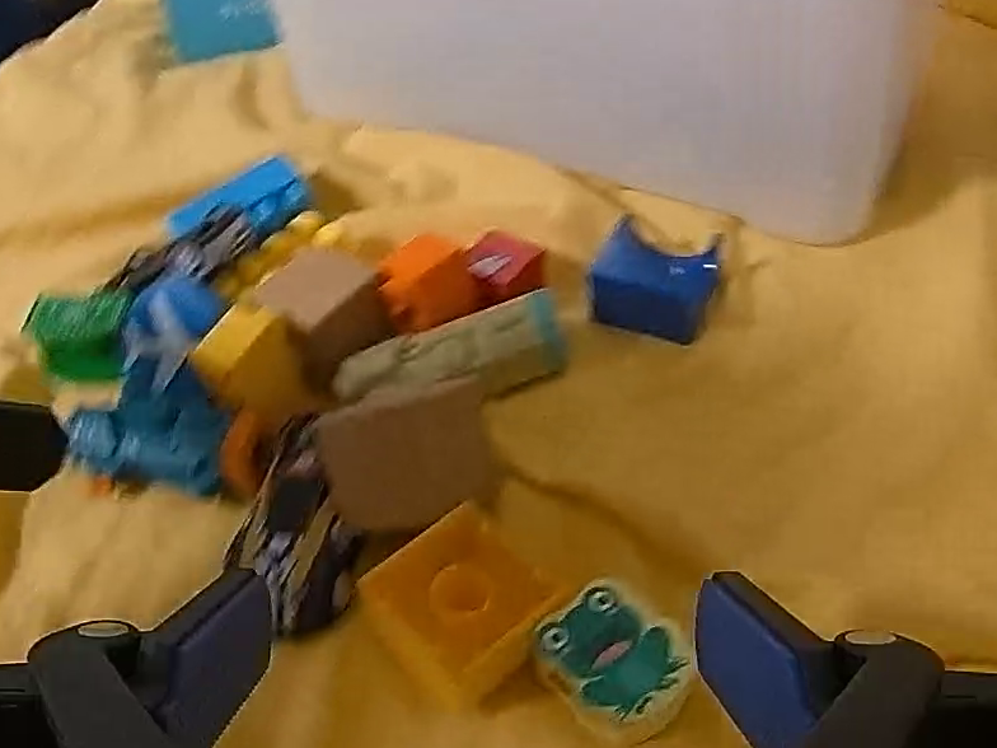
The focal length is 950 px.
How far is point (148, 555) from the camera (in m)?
0.24
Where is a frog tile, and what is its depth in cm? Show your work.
Position in the image: (613, 658)
Edge pixels: (569, 706), (663, 620)
Size in pixels = sqrt((663 - 569)^2 + (706 - 620)^2) = 127 px
Physical size: about 2.6 cm
Depth = focal length * physical size / size in pixels = 950 * 2.6 / 127 = 19.4 cm
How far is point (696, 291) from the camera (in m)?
0.27
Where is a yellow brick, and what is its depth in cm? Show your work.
Position in the image: (459, 609)
Edge pixels: (417, 538), (522, 671)
Size in pixels = sqrt((522 - 417)^2 + (671 - 538)^2) = 169 px
Physical size: about 3.7 cm
Depth = focal length * physical size / size in pixels = 950 * 3.7 / 169 = 20.8 cm
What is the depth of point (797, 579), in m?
0.20
